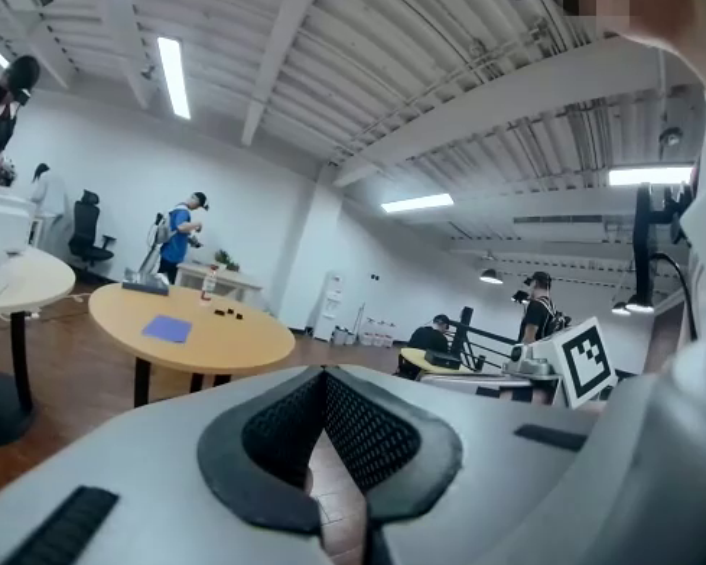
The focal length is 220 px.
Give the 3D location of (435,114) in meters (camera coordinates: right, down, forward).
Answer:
(0.868, -1.622, 1.760)

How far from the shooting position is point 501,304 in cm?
582.4

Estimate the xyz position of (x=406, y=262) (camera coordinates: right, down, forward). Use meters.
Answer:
(1.248, -0.460, 5.049)

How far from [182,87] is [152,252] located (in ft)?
5.902

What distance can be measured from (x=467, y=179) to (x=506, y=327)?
183.01 inches

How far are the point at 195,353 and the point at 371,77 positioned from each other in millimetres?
2462

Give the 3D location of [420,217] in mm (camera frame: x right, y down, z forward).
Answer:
(1484, -1375, 4523)

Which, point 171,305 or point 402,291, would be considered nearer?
point 171,305

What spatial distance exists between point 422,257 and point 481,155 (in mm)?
3206

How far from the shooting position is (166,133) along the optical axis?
2048 mm

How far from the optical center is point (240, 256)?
3094mm

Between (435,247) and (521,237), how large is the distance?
6.813 ft

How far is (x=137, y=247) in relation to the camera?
2.203 m

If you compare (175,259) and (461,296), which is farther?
(461,296)

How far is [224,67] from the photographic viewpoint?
1465mm

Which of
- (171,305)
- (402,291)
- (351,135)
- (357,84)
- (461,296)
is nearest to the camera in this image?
(171,305)

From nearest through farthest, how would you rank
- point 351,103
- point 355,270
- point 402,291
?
point 351,103 < point 355,270 < point 402,291

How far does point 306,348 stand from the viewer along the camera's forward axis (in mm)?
3242

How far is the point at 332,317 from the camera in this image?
12.712 feet

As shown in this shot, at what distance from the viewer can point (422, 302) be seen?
18.304ft

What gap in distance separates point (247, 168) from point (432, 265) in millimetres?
4774

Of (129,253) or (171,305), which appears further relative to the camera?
(129,253)

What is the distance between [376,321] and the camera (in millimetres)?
4641
